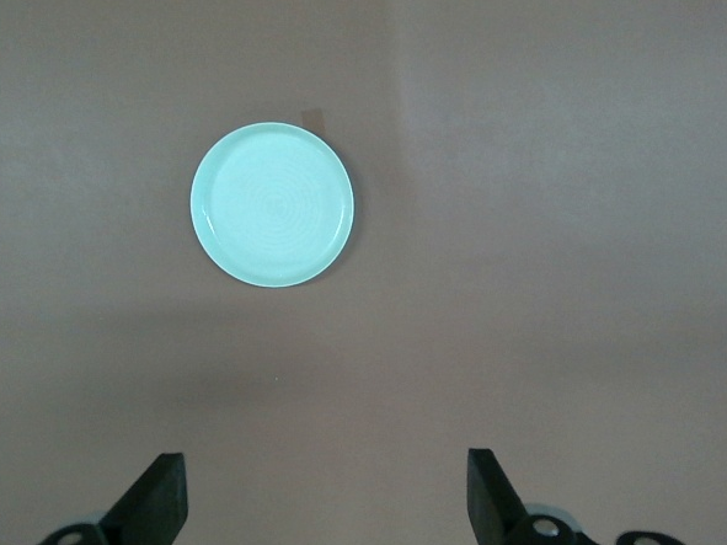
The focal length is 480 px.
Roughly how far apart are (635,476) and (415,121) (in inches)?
20.51

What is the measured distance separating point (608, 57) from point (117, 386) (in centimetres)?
69.5

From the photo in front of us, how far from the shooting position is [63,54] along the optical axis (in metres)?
0.532

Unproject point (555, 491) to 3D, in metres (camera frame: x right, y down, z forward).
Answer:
(0.244, 0.279, 0.600)

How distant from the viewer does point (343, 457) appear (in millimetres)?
592

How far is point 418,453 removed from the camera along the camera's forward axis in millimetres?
592

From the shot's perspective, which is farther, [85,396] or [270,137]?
[85,396]

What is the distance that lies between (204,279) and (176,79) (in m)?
0.230

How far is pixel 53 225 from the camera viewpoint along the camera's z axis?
55.4cm

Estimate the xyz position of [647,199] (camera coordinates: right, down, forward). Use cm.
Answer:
(33.1, -8.4, 55.5)

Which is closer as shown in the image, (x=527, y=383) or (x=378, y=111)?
(x=378, y=111)

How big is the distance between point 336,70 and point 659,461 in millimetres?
621

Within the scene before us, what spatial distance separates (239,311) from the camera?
56.9 cm

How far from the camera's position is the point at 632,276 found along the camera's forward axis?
1.857 ft

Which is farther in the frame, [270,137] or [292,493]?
[292,493]

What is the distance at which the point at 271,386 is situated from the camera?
0.580 metres

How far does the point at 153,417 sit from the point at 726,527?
74.3 centimetres

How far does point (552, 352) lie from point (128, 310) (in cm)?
51.5

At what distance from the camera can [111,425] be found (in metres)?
0.583

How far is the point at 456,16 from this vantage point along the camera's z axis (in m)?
0.532

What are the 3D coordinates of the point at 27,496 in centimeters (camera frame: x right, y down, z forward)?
(-42.8, 28.5, 59.4)
